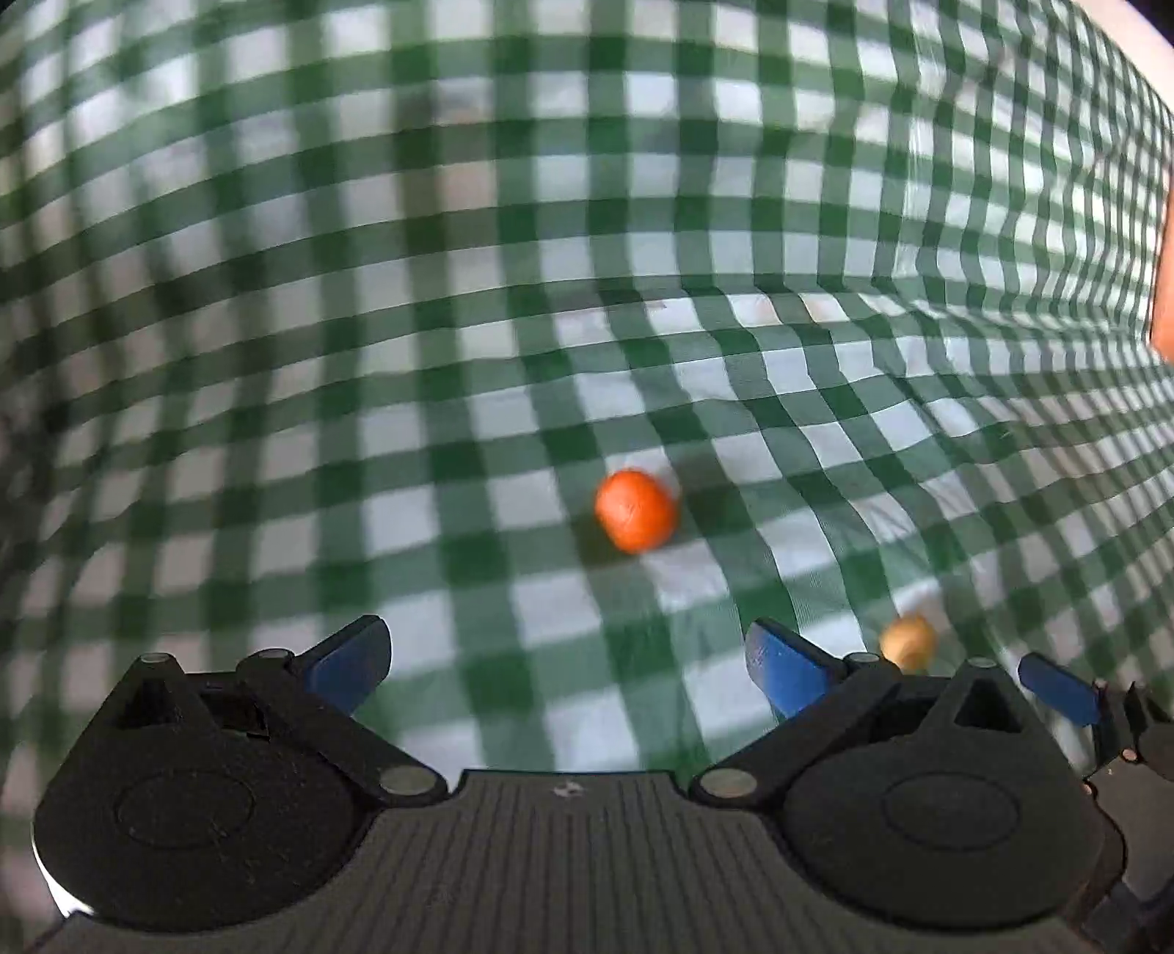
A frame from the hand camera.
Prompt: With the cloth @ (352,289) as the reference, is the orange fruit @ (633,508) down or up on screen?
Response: down

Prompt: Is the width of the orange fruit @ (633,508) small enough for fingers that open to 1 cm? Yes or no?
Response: No

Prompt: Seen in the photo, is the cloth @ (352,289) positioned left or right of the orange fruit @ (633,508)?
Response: left

